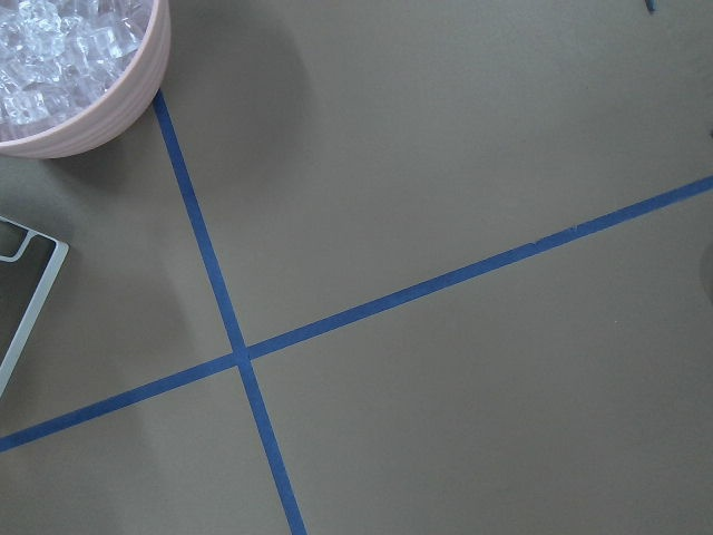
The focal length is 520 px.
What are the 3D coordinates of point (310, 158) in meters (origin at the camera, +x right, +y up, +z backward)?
(-0.036, 0.087, -0.403)

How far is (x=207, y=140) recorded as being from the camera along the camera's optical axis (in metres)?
0.406

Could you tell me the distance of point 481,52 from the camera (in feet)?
1.360

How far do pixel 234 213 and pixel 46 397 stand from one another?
19.3cm

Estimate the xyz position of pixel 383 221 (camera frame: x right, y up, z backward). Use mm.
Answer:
(20, 38, -396)

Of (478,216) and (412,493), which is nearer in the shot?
(412,493)

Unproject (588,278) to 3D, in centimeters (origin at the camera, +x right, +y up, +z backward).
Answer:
(17.3, -0.6, -38.8)

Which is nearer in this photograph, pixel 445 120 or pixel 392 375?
pixel 392 375

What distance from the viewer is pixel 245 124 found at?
0.408 metres

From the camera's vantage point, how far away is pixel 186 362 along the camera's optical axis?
0.382 metres

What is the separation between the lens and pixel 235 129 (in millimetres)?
407

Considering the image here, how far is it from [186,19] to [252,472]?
358mm

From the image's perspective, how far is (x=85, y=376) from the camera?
38.2 cm

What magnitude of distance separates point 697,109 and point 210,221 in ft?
1.283

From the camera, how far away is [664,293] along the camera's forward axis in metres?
0.385

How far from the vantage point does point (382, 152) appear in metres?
0.404

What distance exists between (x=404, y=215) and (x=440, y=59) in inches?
5.17

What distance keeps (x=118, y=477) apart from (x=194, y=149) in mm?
249

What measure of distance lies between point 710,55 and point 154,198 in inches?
17.91

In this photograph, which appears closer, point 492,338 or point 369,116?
point 492,338

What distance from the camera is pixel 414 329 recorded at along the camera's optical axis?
384 mm
